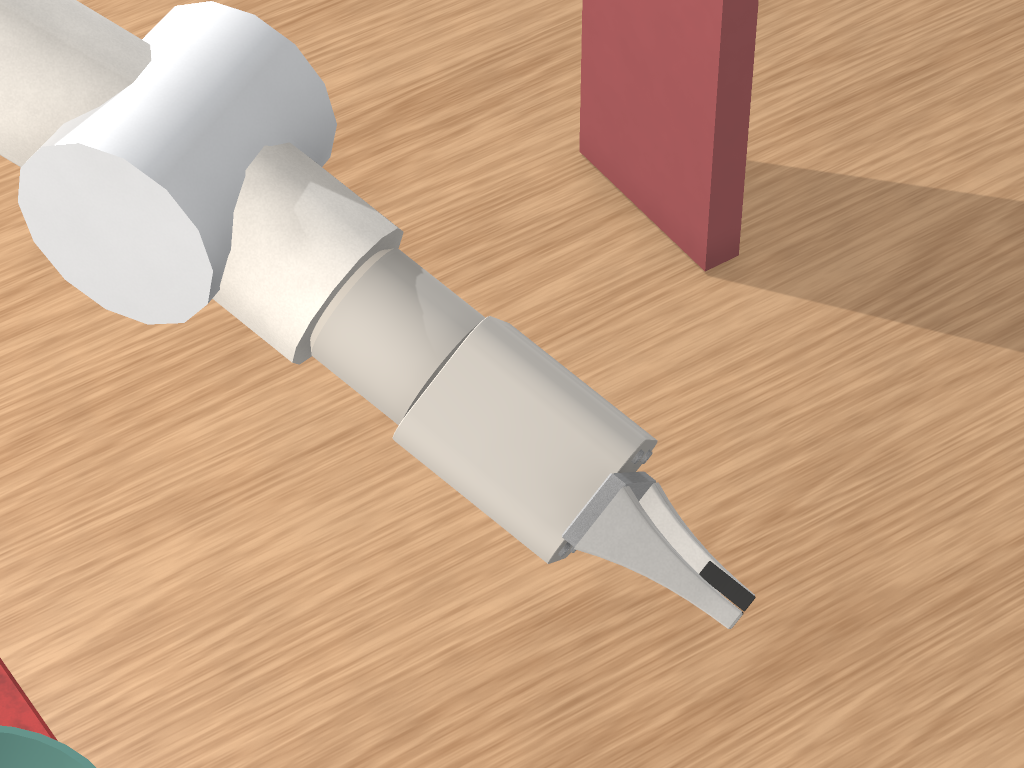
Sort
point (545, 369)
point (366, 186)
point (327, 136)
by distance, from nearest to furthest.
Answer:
1. point (545, 369)
2. point (327, 136)
3. point (366, 186)

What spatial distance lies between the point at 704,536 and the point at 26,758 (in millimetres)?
1204

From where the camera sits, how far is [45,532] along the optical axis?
216.8 cm

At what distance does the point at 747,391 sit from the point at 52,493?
0.568 m

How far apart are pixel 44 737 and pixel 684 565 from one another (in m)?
0.306

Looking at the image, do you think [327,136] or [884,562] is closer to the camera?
[327,136]

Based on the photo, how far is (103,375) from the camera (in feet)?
7.503

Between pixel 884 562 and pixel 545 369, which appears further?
pixel 884 562

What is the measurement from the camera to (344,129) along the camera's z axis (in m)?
2.502

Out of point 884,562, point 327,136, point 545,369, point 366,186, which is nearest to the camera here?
point 545,369

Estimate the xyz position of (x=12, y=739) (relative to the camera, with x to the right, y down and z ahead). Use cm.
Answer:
(-18.1, 12.9, 100.4)

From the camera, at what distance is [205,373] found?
2288mm

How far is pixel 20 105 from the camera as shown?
85.7cm

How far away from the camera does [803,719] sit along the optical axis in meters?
2.040

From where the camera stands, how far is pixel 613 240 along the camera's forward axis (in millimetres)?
2399

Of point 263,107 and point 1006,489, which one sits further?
point 1006,489

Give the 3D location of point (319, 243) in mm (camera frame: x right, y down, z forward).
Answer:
(-59, -43, 855)

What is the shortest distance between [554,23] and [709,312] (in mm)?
408

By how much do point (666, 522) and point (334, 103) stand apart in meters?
1.657

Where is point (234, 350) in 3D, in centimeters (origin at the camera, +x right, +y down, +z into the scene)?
(-23.1, -2.8, 230.7)

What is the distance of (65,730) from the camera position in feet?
6.674

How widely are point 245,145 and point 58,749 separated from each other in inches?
10.25

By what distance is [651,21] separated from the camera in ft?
7.436
